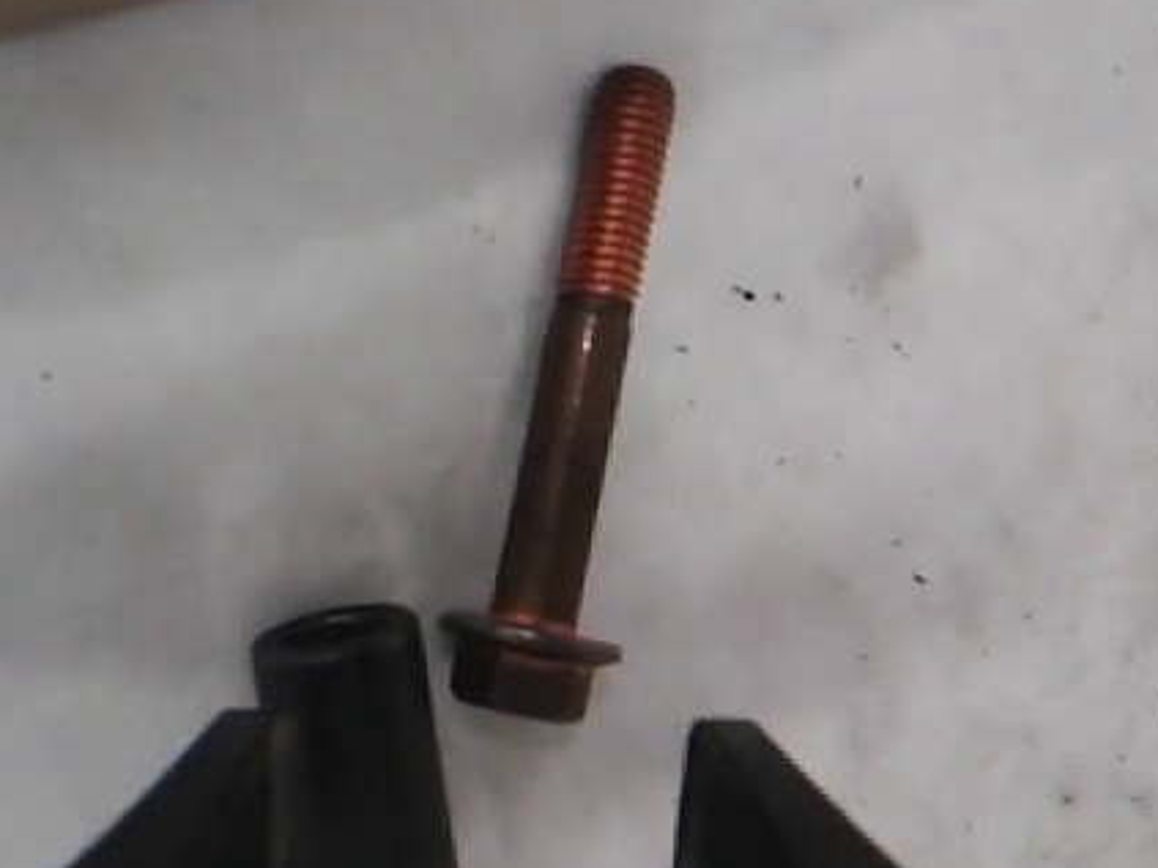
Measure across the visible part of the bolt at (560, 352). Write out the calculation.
Real size ≈ 6.9 cm
Endpoints: (522, 717), (587, 101)
Size in pixels = sqrt((587 - 522)^2 + (717 - 101)^2) = 619 px
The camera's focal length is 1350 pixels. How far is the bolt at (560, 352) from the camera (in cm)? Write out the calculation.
Distance = focal length * real size / size in pixels = 1350 * 6.9 / 619 = 15.0 cm
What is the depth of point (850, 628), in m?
0.173
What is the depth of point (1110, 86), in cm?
18.4
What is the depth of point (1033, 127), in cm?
17.9
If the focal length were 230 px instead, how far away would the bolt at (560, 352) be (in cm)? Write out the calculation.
Distance = focal length * real size / size in pixels = 230 * 6.9 / 619 = 2.6 cm
